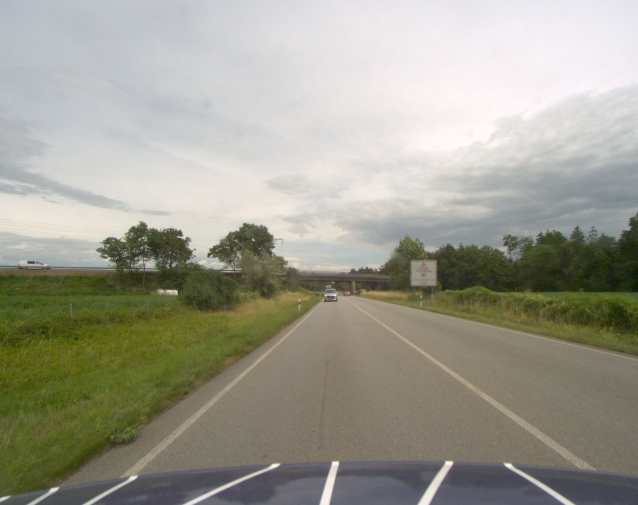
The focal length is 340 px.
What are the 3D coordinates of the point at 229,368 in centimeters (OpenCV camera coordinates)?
(-195, 255, 721)

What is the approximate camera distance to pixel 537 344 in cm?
875

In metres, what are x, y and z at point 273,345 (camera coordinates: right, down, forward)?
(-1.39, 2.92, 10.33)

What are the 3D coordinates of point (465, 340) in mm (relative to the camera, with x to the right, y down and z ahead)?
(4562, 2708, 9907)

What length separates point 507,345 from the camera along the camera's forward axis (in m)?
8.92

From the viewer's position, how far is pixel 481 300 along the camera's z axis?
2401 cm

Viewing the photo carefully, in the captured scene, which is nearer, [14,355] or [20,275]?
[14,355]

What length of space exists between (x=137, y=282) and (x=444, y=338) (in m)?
75.5

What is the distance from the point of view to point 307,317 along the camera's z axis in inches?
806

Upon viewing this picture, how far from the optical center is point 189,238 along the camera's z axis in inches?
3097

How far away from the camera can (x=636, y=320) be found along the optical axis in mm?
11180

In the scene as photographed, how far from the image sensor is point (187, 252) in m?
77.0

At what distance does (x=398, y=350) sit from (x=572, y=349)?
434 cm

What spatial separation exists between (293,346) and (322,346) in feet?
2.90

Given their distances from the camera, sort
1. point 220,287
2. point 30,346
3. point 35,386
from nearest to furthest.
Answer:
point 35,386
point 30,346
point 220,287

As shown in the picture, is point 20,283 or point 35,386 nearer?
point 35,386

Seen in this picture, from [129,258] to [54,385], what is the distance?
7343 cm

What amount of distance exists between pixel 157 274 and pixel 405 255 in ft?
186

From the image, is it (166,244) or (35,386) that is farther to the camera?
(166,244)

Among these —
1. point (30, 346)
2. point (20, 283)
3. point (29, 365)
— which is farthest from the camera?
point (20, 283)

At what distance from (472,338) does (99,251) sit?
244ft

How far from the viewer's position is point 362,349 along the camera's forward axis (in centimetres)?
898

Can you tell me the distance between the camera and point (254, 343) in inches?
388
